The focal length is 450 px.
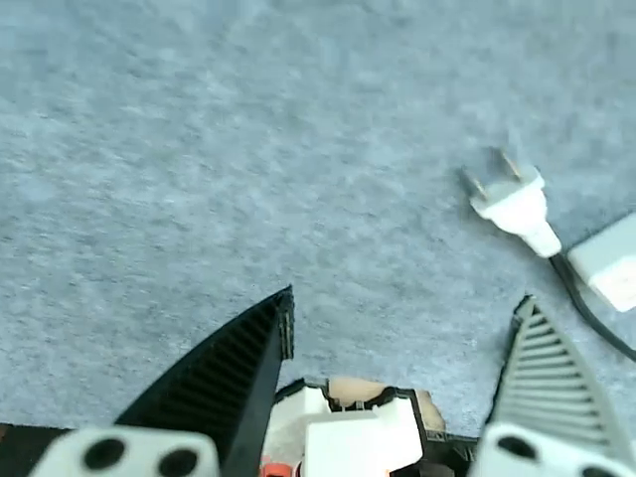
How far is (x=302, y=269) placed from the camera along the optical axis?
192 millimetres

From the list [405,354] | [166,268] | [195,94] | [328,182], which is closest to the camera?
[195,94]

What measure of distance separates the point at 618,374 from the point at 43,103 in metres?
0.30

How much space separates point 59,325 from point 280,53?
0.558 ft

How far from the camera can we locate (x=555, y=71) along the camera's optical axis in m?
0.14

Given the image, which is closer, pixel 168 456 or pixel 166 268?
pixel 168 456

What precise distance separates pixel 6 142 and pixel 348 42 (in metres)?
0.12

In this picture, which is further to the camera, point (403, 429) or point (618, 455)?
point (403, 429)

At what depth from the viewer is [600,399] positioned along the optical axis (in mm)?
84

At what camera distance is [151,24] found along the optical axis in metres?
0.13

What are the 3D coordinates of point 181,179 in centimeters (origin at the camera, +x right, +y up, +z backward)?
(-4.9, 2.1, -16.1)

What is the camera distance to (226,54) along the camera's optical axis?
13.2 cm

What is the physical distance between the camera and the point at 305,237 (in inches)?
7.08

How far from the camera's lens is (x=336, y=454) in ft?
0.71

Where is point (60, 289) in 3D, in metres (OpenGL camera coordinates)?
(-0.114, -0.023, -0.199)

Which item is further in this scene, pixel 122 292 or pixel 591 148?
pixel 122 292

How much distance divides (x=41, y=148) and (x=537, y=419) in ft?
0.53

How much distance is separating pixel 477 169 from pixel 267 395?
0.348ft

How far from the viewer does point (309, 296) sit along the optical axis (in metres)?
0.20

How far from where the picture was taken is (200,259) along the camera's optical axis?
18.8 centimetres

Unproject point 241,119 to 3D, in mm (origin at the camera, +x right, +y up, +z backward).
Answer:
(-25, 38, -146)

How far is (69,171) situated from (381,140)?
4.30 inches

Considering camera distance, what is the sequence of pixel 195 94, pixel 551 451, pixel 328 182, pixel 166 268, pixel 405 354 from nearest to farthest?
pixel 551 451 → pixel 195 94 → pixel 328 182 → pixel 166 268 → pixel 405 354
